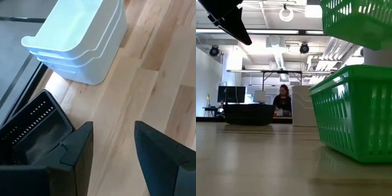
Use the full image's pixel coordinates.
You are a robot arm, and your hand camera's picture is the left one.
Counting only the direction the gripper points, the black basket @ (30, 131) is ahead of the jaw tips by 24.0 centimeters.
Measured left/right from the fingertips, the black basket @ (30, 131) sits 16.2 centimeters to the left.
